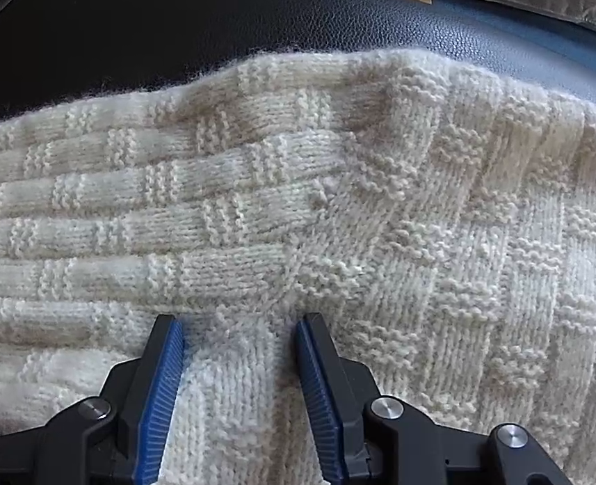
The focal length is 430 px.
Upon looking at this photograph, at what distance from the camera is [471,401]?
110 millimetres

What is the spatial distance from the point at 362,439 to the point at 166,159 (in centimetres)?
11.1

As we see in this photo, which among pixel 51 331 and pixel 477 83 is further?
pixel 477 83

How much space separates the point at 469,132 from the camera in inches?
5.37

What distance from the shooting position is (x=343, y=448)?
0.073 m

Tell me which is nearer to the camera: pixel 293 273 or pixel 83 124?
pixel 293 273

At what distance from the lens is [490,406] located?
0.110 metres

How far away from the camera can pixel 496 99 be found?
135 mm

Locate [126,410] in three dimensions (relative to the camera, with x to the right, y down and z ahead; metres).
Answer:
(-0.034, 0.035, 0.077)

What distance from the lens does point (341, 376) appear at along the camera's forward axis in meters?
0.093

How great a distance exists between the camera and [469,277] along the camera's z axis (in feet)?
0.403

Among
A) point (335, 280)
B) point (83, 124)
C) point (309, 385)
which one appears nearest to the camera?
point (309, 385)

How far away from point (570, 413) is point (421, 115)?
0.110 m

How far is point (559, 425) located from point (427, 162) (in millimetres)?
96

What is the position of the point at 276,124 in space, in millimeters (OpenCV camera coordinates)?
(-7, -41, 143)

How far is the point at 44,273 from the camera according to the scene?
0.126 metres

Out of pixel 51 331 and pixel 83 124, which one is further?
pixel 83 124

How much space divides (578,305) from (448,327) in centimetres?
4.9

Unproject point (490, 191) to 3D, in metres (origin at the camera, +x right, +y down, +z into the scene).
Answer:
(0.066, -0.016, 0.134)

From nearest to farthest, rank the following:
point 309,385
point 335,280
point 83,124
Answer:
point 309,385
point 335,280
point 83,124

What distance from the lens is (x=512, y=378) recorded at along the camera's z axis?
112mm

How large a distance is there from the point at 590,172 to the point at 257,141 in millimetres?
128
